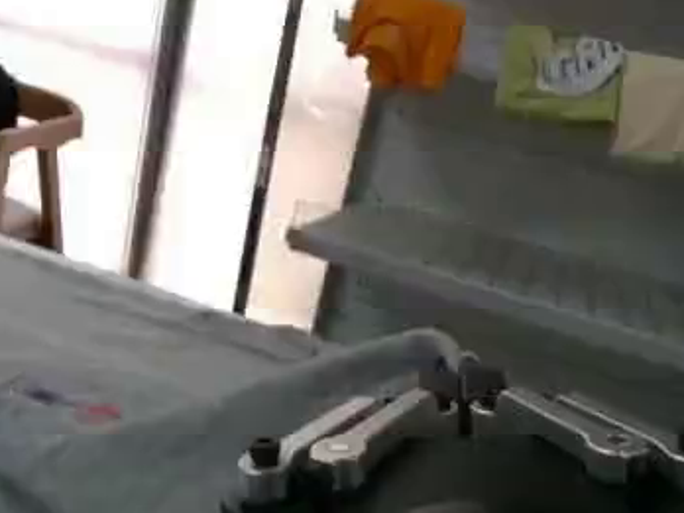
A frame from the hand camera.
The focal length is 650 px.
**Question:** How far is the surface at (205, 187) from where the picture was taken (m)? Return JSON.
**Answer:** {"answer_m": 1.88}

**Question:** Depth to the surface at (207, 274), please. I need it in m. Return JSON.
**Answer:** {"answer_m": 1.93}

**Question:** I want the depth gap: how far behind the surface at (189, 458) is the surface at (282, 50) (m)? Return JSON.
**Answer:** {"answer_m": 0.62}

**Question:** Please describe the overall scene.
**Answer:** The tilted view shows an indoor space with a grey cloth spread across the lower left and a black and silver gripper at the bottom. Behind them, a shelf runs along a grey wall, with orange, green and beige fabrics above it. Bright light comes through tall glass panels on the left, where part of a wooden chair is visible.

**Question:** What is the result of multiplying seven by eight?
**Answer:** Seven multiplied by eight is fifty-six.

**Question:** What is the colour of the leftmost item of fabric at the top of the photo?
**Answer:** The leftmost item of fabric at the top is orange.

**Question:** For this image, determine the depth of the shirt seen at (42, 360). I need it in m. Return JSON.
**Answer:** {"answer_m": 0.46}

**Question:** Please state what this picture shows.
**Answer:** The picture shows a metal gripper in front of a grey cloth, with a shelf, colourful hanging fabrics, bright glass panels and part of a wooden chair behind it.

